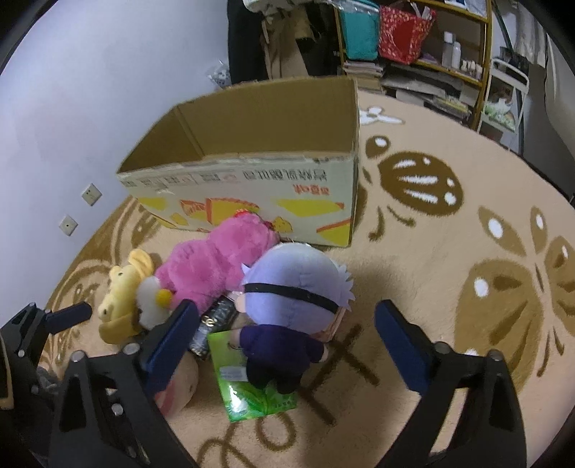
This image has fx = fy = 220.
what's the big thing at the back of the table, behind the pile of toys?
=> a cardboard box
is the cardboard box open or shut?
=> open
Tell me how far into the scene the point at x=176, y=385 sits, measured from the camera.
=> 0.123 meters
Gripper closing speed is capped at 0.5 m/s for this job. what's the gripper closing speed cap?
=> 0.5 m/s
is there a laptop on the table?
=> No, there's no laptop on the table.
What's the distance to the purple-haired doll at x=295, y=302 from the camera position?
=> 0.128 meters
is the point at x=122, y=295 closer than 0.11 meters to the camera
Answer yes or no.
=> no
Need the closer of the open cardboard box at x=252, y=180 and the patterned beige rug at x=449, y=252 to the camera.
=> the open cardboard box
